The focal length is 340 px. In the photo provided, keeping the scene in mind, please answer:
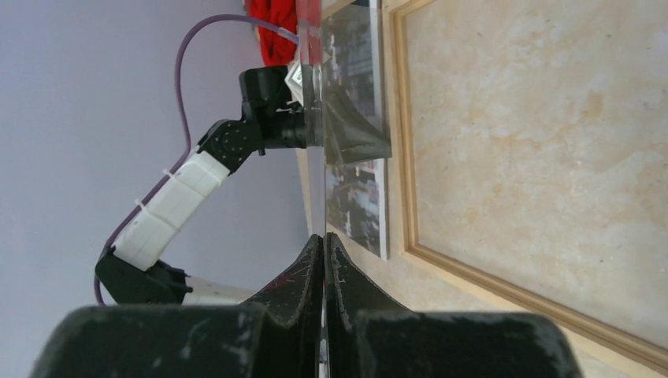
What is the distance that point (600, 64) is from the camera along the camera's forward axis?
241 mm

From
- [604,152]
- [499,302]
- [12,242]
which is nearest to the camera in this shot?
[604,152]

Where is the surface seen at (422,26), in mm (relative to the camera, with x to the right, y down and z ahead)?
(102, -190, 391)

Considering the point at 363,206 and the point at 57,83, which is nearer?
the point at 363,206

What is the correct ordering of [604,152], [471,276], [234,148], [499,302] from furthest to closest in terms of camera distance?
[234,148] → [471,276] → [499,302] → [604,152]

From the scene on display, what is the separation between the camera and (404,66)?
42.5cm

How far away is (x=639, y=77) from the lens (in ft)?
0.732

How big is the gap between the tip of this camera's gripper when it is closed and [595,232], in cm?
23.7

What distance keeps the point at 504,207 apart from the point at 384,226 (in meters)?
0.221

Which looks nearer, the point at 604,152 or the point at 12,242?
the point at 604,152

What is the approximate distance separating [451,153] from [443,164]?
2.0 cm

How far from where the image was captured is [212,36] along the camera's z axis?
0.815 m

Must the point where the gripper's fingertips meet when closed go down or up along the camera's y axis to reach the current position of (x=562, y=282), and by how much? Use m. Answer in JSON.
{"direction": "down", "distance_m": 0.059}

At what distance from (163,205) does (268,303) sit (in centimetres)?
43.5

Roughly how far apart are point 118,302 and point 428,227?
16.27 inches

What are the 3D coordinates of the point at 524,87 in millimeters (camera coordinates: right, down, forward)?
(166, -91, 295)

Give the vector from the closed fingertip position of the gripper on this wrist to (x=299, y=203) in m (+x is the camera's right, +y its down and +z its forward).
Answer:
(-0.091, 0.013, 0.786)

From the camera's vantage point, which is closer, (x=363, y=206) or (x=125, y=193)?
(x=363, y=206)

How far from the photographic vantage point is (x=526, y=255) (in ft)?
1.053

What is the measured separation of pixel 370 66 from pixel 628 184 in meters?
0.343

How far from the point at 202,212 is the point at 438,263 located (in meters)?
0.601

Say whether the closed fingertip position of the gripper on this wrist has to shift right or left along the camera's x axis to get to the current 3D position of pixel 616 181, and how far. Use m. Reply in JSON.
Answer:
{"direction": "right", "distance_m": 0.209}

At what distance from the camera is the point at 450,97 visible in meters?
0.372

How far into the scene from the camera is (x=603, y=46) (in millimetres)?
237

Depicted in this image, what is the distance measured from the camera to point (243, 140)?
1.546 feet

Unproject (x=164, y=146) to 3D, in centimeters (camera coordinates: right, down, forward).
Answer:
(-39.3, -10.3, 78.3)

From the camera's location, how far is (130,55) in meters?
0.741
